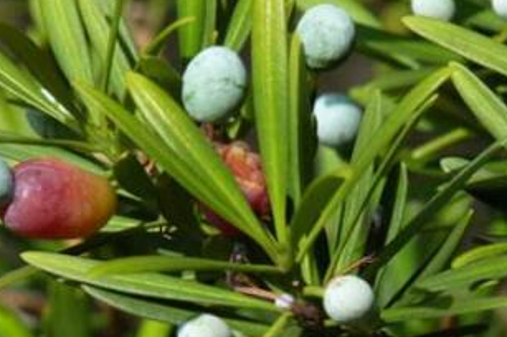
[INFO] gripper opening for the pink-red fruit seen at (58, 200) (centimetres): 0.9
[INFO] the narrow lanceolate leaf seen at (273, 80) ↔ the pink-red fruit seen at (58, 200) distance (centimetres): 2.9
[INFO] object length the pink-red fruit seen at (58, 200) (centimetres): 1.4
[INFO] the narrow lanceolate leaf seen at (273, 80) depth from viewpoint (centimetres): 30.1
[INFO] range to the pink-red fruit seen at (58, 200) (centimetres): 30.3
